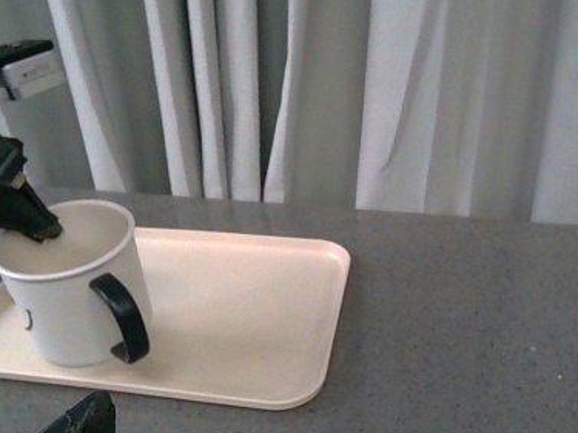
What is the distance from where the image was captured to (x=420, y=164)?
2.096ft

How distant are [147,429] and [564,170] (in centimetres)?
46.6

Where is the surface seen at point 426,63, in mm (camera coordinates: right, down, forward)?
(128, -141, 578)

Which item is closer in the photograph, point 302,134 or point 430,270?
point 430,270

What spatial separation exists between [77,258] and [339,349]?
213mm

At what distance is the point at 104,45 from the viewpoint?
686 millimetres

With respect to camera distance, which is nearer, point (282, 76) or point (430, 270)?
point (430, 270)

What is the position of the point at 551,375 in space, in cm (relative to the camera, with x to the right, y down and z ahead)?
(19.5, 11.8, 43.8)

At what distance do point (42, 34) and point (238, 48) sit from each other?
0.238 meters

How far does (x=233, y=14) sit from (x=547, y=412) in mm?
452

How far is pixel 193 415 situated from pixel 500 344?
9.58 inches

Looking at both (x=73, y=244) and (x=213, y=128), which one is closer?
(x=73, y=244)

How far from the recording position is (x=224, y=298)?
544mm

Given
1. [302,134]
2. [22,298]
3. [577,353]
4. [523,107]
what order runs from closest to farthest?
[22,298]
[577,353]
[523,107]
[302,134]

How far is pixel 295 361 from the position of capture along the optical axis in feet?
1.522

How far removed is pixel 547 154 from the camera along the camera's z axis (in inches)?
24.14

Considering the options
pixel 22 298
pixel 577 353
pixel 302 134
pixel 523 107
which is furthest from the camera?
pixel 302 134

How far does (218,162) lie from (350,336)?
29.7 cm

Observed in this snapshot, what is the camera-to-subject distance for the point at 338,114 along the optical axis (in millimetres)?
669

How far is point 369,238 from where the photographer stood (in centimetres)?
63.0

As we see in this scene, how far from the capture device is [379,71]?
60.0cm

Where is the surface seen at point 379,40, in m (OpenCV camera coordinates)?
(0.085, -0.163, 0.586)

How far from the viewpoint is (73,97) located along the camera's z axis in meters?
0.723
